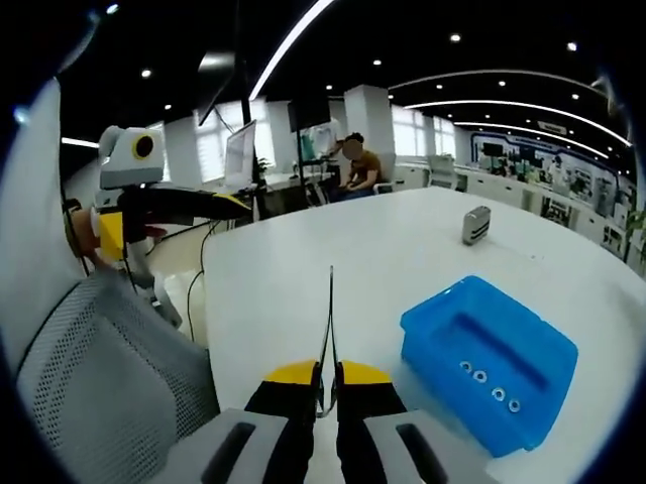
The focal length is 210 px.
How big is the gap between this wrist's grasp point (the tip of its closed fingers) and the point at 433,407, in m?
0.11

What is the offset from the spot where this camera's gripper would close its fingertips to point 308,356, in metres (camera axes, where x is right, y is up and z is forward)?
(-0.022, -0.038, 0.077)

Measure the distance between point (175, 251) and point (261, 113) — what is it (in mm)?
3163

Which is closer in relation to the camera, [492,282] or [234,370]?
[234,370]

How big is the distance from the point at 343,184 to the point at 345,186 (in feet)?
0.34

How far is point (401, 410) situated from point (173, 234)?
4849mm

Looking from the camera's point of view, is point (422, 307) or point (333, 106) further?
point (333, 106)

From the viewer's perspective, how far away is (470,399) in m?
0.10

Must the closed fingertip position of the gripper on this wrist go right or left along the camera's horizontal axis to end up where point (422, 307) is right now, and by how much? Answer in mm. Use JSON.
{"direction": "right", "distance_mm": 83}

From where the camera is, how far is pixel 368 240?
1.471ft

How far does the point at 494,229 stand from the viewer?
452mm

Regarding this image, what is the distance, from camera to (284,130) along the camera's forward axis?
3.86 metres

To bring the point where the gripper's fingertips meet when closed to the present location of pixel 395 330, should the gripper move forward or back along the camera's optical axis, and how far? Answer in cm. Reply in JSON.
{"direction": "forward", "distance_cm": 9.5}

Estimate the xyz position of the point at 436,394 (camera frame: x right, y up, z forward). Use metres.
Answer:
(0.096, -0.118, 0.139)

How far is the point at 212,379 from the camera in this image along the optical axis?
18.3cm

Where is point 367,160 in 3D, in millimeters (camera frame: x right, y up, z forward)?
(430, 1003, 1991)

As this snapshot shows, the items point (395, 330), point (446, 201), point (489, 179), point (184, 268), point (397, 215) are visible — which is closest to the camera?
point (395, 330)

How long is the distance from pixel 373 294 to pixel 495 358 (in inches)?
7.07

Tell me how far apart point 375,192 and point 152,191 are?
195.3 centimetres

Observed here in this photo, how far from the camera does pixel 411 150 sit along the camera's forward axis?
4.86 metres

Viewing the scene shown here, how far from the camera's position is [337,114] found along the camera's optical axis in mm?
4107

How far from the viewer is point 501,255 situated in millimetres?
328

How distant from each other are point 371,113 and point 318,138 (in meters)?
1.79

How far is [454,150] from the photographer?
17.468 ft

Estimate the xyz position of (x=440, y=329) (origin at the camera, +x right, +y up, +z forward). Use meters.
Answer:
(0.124, -0.077, 0.199)

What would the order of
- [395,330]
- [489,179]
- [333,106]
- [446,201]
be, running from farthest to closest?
[333,106] → [489,179] → [446,201] → [395,330]

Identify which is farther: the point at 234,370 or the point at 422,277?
the point at 422,277
